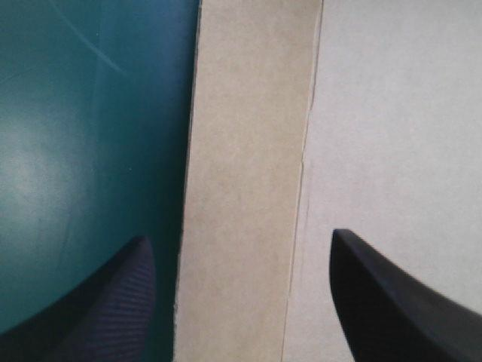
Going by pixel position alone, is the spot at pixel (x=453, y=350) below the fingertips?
yep
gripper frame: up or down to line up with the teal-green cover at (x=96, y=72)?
up
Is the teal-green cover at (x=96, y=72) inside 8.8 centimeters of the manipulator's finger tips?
nope
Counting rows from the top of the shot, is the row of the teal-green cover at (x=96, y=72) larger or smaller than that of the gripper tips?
smaller
